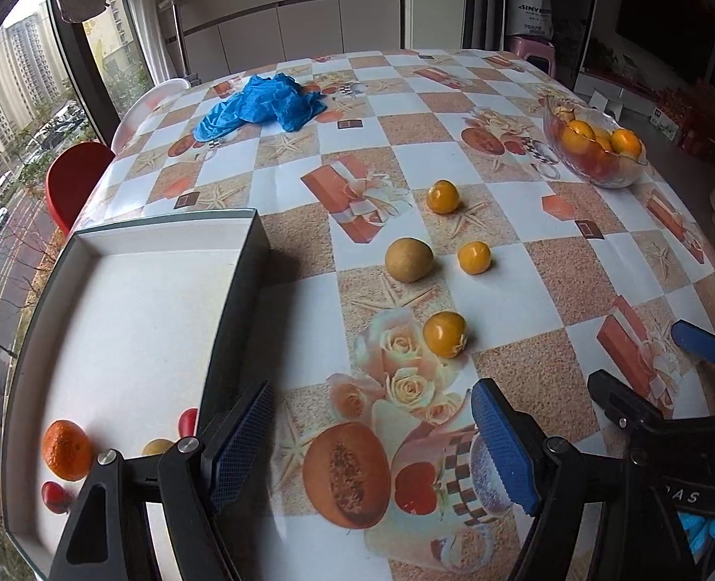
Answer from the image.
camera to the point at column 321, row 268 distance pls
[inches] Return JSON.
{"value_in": 7.5}
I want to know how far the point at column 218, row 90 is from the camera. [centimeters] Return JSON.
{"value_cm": 41.3}
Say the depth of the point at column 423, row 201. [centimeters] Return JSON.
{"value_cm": 21.8}
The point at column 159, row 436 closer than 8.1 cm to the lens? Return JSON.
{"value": false}
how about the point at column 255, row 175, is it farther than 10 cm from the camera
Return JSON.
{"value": true}
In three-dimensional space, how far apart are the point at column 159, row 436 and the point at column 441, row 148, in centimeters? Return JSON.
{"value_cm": 30.7}
